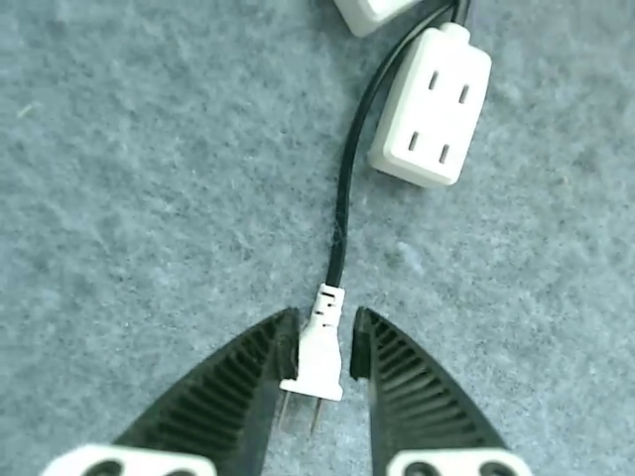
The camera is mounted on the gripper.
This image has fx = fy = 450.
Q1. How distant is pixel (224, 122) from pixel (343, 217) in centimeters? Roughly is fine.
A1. About 5 centimetres.

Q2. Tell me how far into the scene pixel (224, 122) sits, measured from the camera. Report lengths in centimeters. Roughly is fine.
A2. About 16 centimetres.

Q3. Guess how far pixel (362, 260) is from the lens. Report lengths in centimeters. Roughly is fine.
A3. About 17 centimetres.

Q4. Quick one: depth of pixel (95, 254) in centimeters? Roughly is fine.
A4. About 15 centimetres.

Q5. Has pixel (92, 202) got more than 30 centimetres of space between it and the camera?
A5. No.

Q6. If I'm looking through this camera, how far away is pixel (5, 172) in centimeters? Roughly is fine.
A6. About 14 centimetres.

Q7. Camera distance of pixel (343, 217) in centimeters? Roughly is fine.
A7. About 16 centimetres.

